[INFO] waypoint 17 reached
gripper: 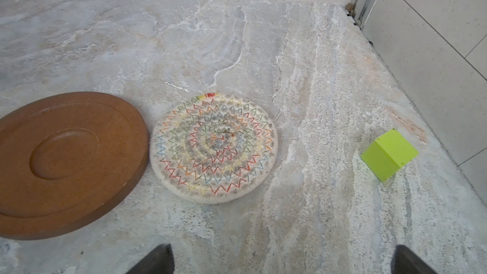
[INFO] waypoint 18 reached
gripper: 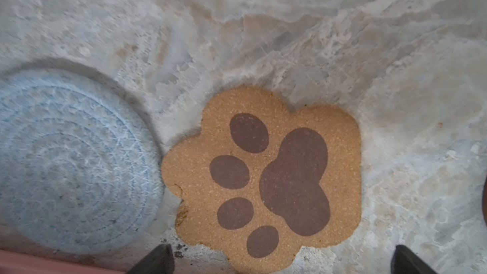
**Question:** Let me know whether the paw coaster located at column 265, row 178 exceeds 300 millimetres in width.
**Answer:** no

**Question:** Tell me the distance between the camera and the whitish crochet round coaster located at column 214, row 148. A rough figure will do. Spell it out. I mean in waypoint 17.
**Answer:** one hundred ninety-six millimetres

